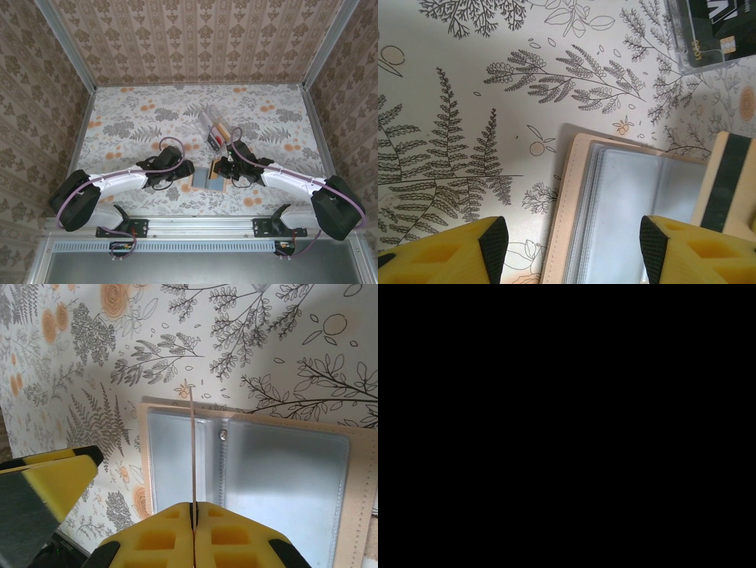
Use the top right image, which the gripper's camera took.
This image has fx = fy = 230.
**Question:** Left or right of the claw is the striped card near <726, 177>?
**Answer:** Right.

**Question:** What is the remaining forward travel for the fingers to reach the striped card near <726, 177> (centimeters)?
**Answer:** 4.8 cm.

